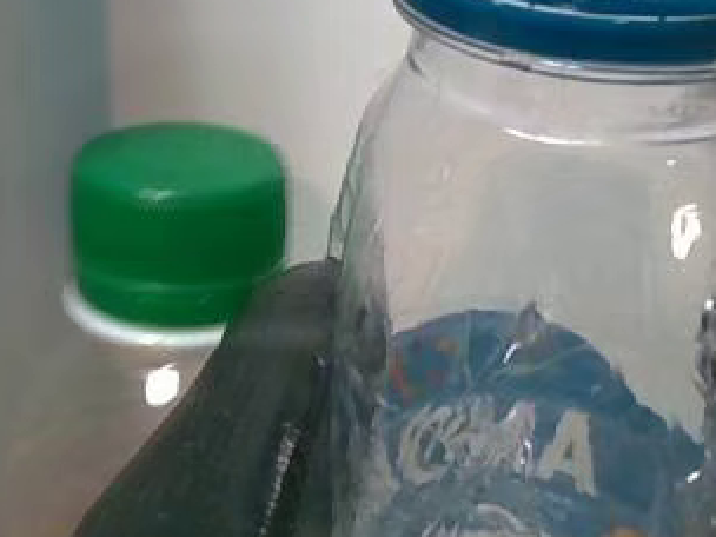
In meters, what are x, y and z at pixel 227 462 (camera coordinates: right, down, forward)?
(-0.009, 0.013, 0.067)

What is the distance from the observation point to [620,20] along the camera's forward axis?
58mm

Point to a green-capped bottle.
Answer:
(173, 335)

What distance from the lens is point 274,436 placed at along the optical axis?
6.9cm

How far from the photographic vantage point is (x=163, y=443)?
72 millimetres

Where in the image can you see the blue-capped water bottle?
[585,361]

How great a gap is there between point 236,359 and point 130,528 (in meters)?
0.017

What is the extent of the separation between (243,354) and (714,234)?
0.123 feet

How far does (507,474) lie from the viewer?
70mm

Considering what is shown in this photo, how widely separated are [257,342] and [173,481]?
0.015 meters

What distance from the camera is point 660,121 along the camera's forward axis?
0.212 ft

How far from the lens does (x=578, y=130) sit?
6.5cm

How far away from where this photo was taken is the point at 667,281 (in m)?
0.066

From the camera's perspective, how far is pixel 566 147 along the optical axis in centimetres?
6.6

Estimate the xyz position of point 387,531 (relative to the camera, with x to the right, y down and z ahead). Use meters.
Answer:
(0.002, 0.020, 0.074)
